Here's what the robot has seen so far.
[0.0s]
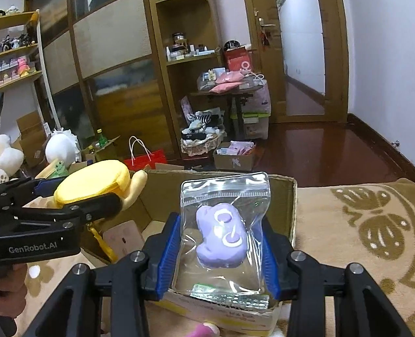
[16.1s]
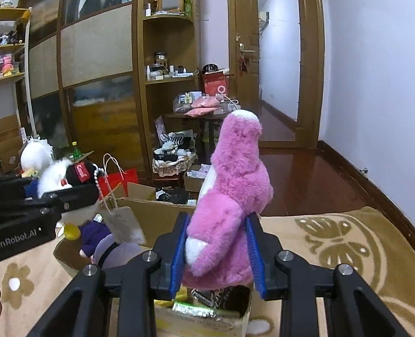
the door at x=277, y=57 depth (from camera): 1.57 m.
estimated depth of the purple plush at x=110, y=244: 0.21 m.
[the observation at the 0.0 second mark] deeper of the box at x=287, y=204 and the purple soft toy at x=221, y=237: The box.
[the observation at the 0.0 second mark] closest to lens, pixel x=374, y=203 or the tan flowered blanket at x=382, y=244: The tan flowered blanket at x=382, y=244.
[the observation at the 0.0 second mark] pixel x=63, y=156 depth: 0.92 m.
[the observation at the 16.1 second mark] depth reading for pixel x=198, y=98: 1.14 m.
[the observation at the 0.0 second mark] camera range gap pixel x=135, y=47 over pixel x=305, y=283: 1.01 m.
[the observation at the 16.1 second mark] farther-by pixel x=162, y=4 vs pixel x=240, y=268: 0.96 m.
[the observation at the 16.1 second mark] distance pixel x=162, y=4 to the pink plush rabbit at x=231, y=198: 1.57 m.
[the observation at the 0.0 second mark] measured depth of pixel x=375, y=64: 0.99 m.
